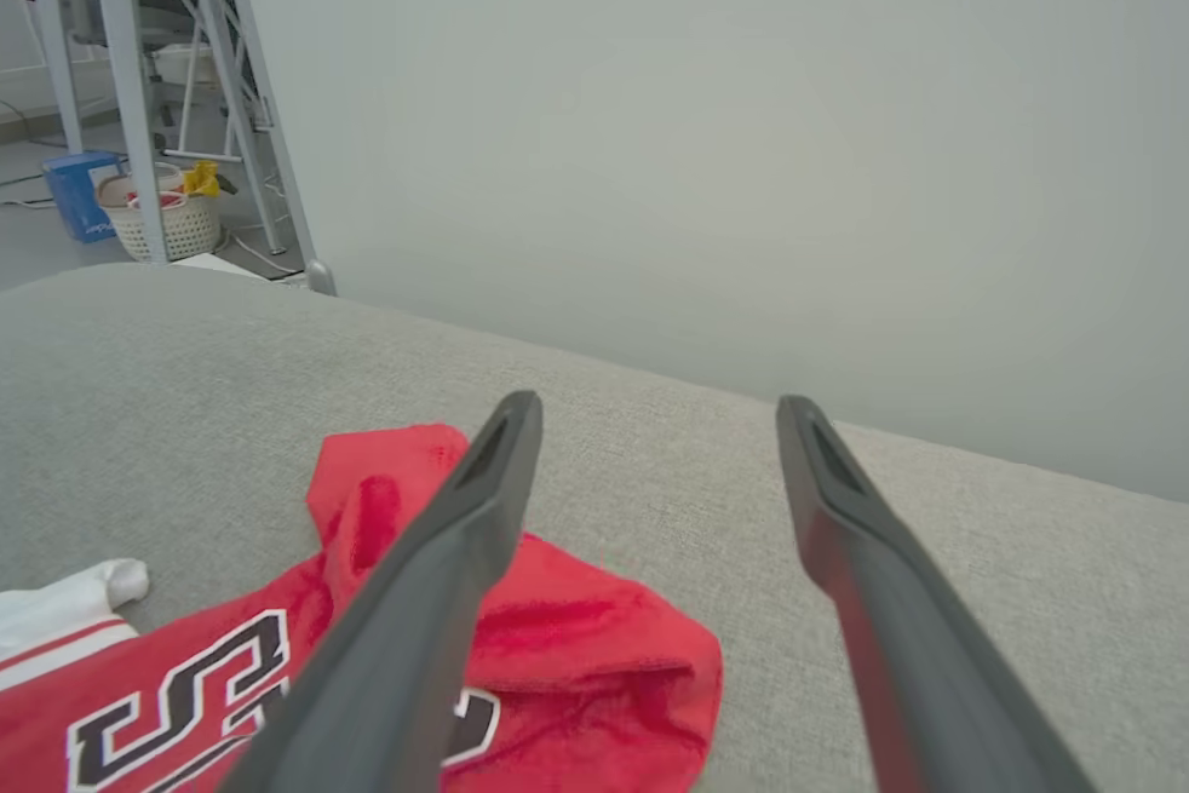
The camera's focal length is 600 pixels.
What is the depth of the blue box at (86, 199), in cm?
148.3
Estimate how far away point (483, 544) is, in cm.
8.2
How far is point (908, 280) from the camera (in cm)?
50.2
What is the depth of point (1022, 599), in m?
0.264
